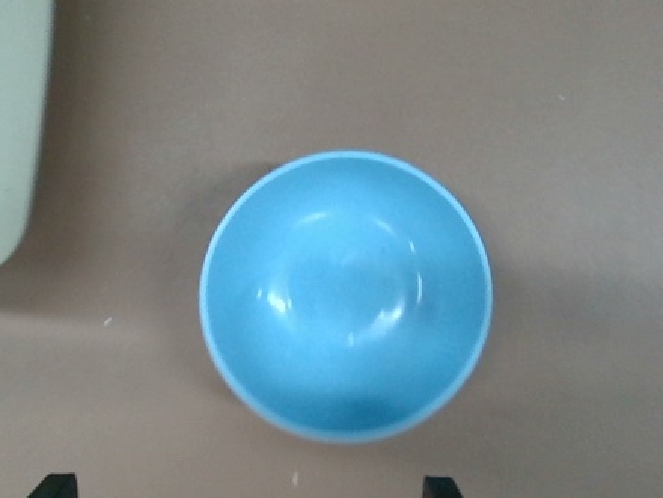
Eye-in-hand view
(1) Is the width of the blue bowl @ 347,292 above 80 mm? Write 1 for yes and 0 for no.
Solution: 1
